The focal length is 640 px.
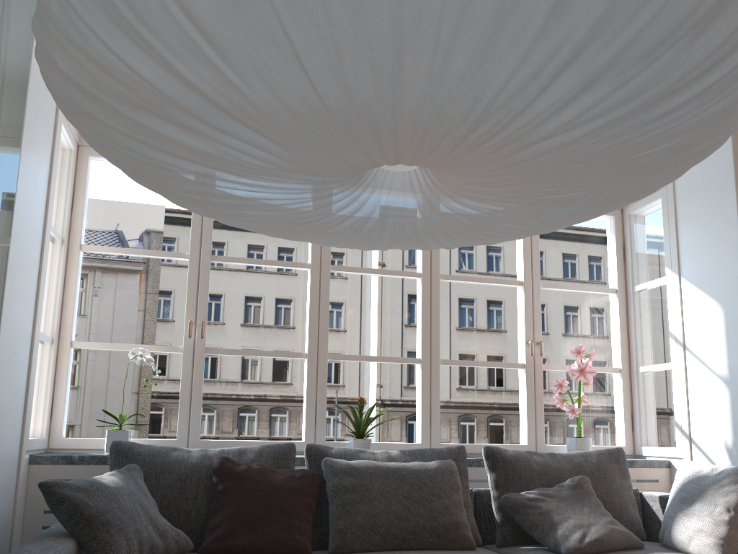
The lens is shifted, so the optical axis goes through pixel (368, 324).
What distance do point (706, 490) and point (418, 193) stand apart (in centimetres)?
218

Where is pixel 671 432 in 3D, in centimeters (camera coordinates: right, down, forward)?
(2176, 773, 4586)

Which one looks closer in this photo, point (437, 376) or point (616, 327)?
point (437, 376)

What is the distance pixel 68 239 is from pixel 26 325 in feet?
2.67

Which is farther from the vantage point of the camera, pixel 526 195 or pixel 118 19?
pixel 526 195

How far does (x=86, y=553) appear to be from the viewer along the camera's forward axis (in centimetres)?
225

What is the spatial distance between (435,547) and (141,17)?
2.40m

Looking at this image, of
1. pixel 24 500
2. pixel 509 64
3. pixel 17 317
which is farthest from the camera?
pixel 24 500

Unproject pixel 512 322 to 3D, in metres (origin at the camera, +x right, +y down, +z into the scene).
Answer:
(11.95, -0.24, 52.98)

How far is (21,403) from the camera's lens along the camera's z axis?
2.77m

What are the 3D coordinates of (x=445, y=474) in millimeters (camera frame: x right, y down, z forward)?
(353, 693, 2961)

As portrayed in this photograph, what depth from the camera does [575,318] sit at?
51666 mm

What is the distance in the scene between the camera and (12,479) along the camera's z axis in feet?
8.86

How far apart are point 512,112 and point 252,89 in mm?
419

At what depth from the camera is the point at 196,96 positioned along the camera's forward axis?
1055 millimetres

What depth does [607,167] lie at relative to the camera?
49.6 inches

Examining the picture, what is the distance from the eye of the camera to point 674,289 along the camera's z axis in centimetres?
381

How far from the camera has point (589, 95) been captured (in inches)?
40.1

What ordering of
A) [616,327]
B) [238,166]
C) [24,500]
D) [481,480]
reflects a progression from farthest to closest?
[616,327] → [481,480] → [24,500] → [238,166]

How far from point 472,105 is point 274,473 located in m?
2.13

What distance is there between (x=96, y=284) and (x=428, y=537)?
60.7 m

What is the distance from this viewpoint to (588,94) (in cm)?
102

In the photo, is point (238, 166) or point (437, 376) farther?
point (437, 376)
